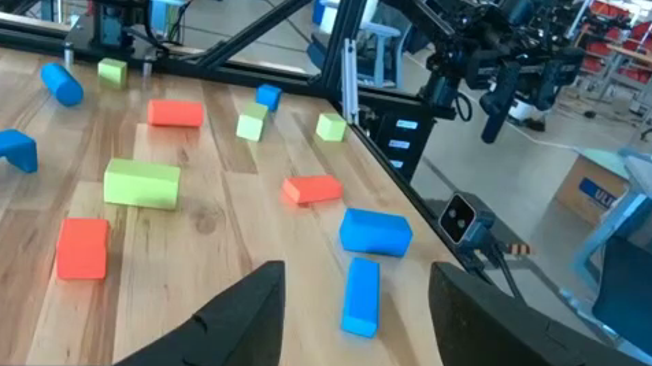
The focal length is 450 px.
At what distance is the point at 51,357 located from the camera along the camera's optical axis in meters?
0.247

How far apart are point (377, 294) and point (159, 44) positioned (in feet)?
1.853

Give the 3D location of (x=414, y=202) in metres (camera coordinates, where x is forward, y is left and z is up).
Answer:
(0.550, -0.109, -0.024)

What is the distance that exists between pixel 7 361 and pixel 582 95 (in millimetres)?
5300

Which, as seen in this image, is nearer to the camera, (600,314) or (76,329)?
(76,329)

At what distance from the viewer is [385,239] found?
16.47 inches

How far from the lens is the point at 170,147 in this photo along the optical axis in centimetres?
50.6

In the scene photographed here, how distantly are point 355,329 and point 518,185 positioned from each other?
3.231m

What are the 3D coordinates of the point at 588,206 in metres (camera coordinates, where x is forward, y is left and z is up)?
(3.054, -1.818, -0.163)

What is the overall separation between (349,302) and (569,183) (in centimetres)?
337.1

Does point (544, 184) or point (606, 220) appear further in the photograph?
point (544, 184)

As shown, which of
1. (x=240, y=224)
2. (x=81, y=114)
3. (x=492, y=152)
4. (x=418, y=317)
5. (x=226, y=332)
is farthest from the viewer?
(x=492, y=152)

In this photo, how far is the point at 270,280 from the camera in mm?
91

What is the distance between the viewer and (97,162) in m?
0.440

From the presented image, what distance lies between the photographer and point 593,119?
4.744 meters

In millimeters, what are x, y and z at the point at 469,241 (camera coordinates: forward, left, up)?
(457, -148, -61)

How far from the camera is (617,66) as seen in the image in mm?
4350

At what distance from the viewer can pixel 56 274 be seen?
30.1cm

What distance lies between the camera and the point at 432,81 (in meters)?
0.897

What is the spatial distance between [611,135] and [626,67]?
65.2 centimetres

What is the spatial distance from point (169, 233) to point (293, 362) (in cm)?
15.9

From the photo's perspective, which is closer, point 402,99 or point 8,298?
point 8,298

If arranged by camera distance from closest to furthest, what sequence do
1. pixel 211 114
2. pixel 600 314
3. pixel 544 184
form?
pixel 211 114, pixel 600 314, pixel 544 184
